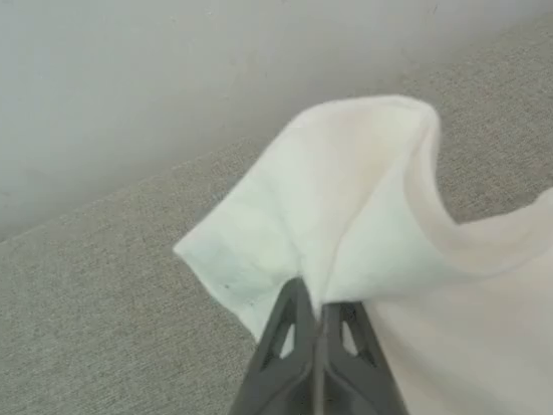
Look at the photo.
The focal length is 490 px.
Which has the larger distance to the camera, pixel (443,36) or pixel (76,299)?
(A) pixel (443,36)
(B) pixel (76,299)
A
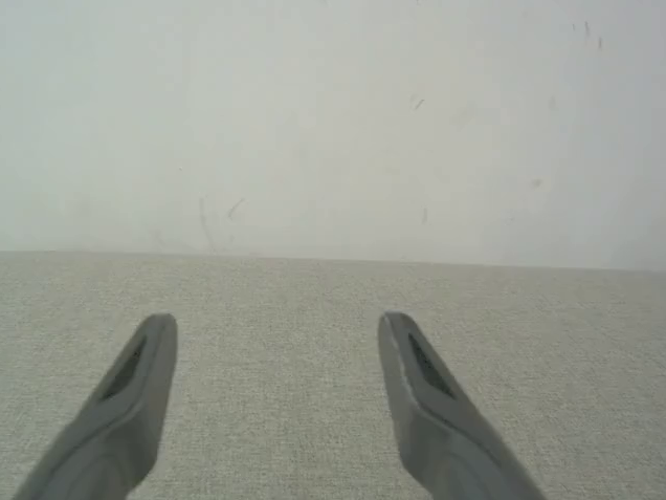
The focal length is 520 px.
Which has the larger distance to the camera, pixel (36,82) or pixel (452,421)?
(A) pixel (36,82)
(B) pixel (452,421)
A
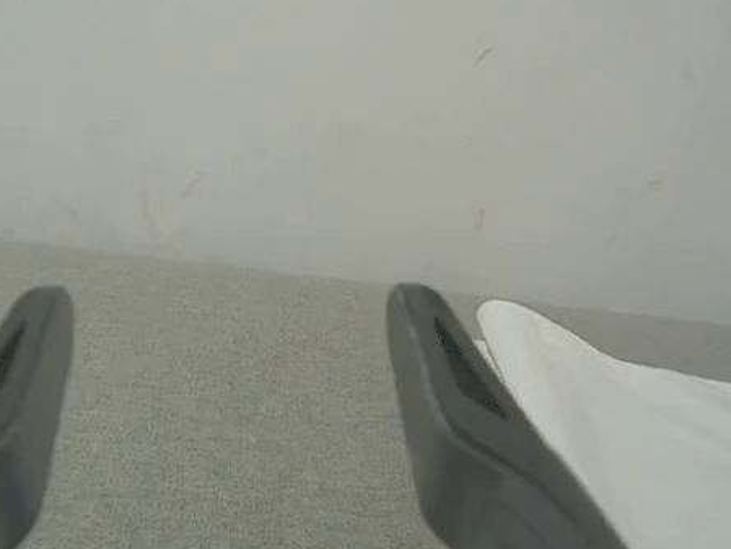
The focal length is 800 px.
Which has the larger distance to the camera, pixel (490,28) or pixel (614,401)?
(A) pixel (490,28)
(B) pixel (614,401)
A
